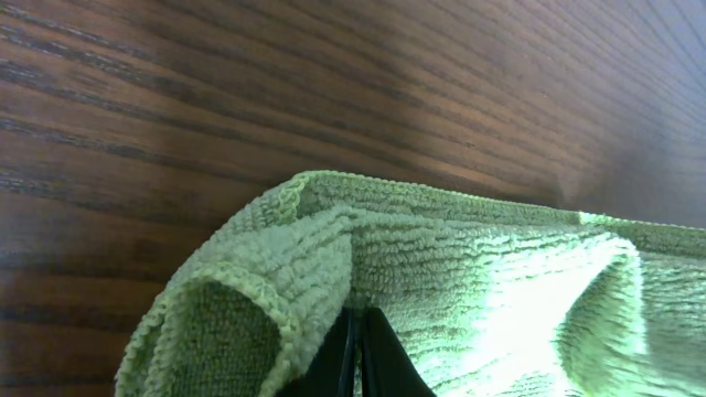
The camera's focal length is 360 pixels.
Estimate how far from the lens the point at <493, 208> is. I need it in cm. Depth: 13.2 centimeters.
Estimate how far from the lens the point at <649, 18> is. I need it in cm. Depth: 20.6 centimeters.
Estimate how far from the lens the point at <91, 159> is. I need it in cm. Depth: 6.8 centimeters.
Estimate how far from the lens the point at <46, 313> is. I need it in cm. Depth: 6.6 centimeters.
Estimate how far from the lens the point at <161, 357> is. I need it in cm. Depth: 6.7 centimeters.
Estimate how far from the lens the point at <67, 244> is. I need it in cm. Depth: 6.7 centimeters.
